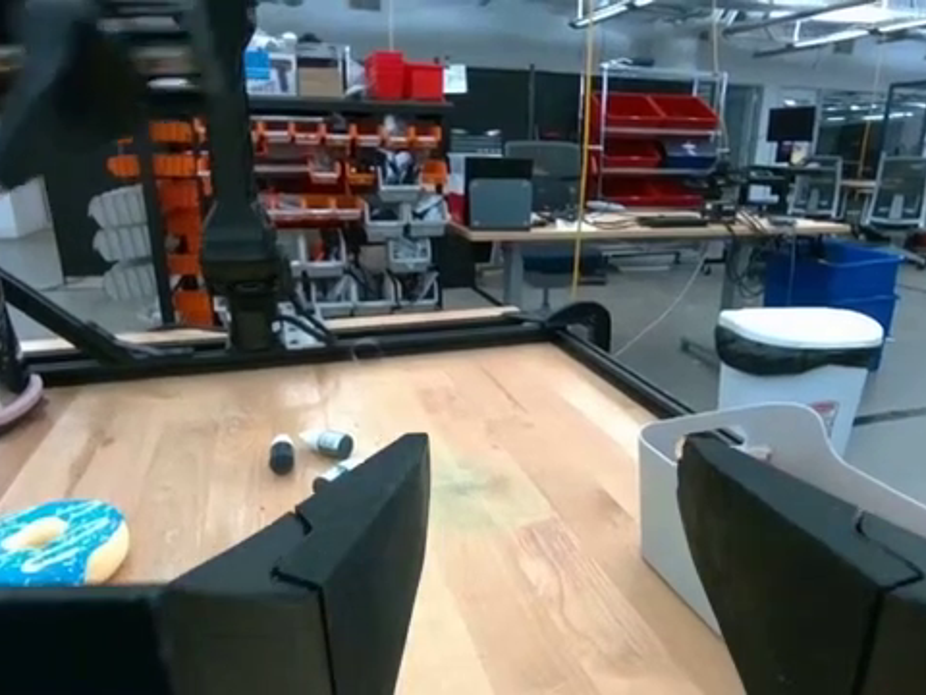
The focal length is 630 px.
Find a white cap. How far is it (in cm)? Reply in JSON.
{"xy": [786, 327], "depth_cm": 169.6}
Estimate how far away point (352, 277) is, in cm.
229.2
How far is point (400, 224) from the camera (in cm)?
215.2
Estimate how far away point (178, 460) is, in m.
0.499
